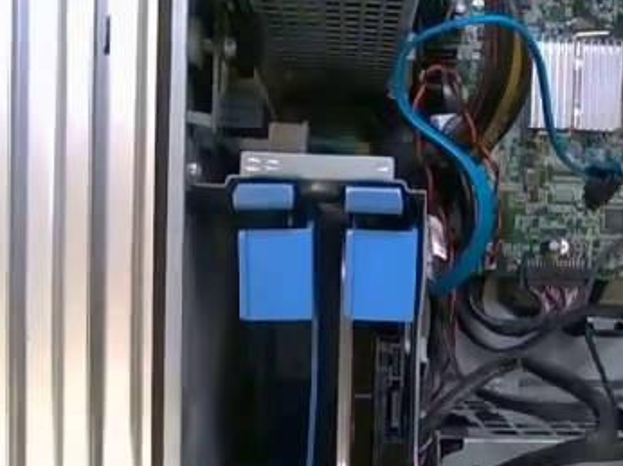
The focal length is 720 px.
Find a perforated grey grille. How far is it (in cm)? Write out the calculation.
Pixel: (330, 20)
Opposite edges: (263, 22), (407, 27)
Size in the image = √((407 - 263)² + (27 - 22)²) = 144 px
Physical size ≈ 4.8 cm
Depth = focal length × physical size / size in the image = 720 × 4.8 / 144 = 24.0 cm
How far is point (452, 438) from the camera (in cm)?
27.0
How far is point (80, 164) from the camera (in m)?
0.350
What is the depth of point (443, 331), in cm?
33.9
